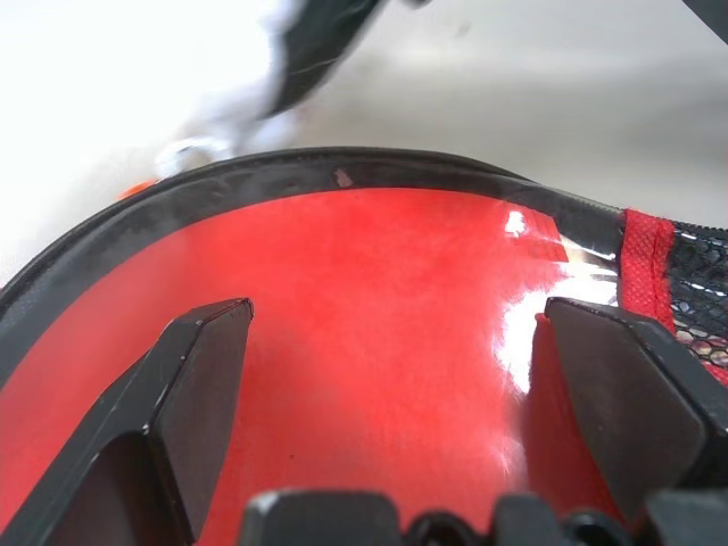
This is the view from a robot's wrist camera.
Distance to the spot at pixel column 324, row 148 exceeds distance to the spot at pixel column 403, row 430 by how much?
48 mm
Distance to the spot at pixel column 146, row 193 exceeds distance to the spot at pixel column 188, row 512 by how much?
68 mm
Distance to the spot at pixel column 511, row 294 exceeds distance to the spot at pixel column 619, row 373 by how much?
36 mm
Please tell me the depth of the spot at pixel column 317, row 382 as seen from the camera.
101 mm
